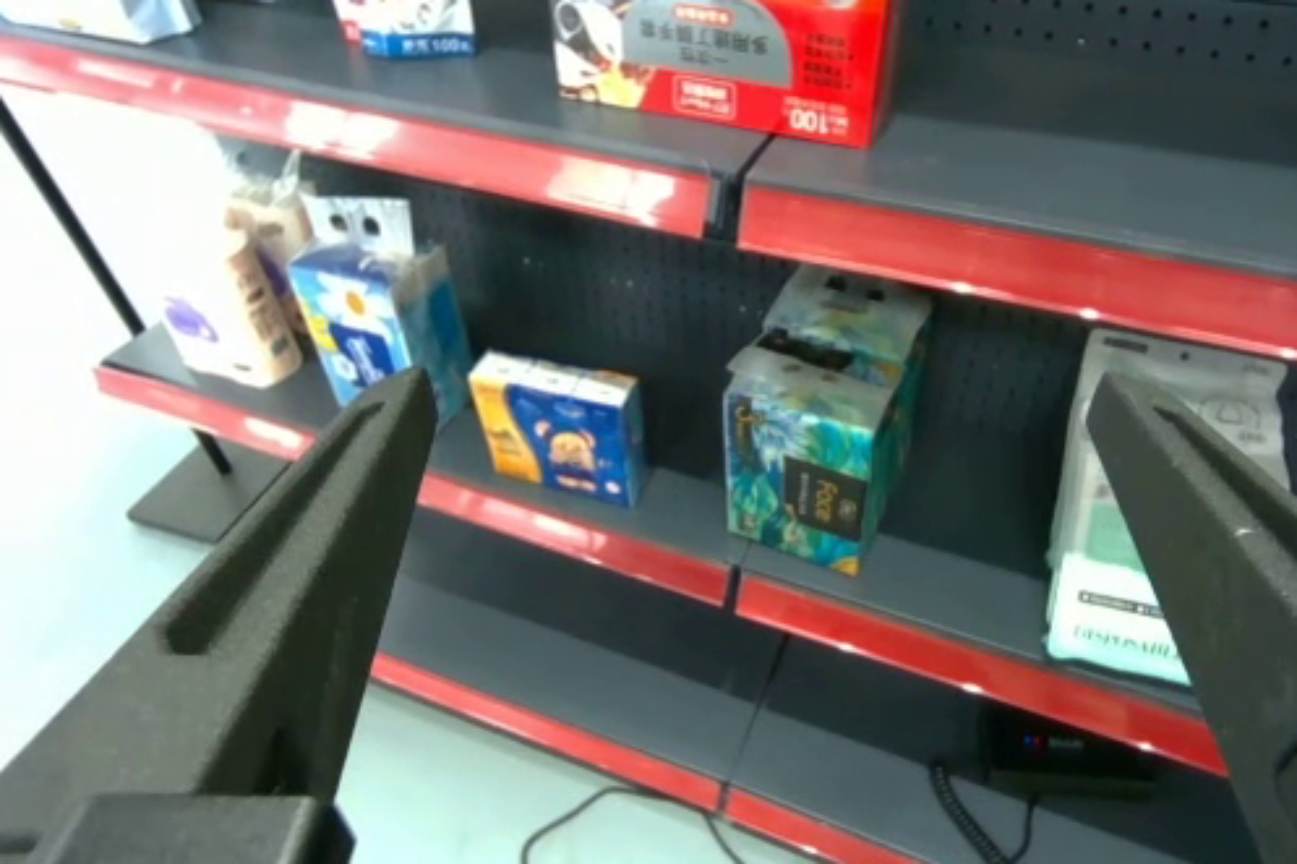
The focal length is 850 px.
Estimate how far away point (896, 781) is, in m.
1.014
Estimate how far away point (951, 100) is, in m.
0.624
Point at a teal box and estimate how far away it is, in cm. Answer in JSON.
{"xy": [377, 298], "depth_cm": 80.7}
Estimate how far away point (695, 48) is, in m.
0.562
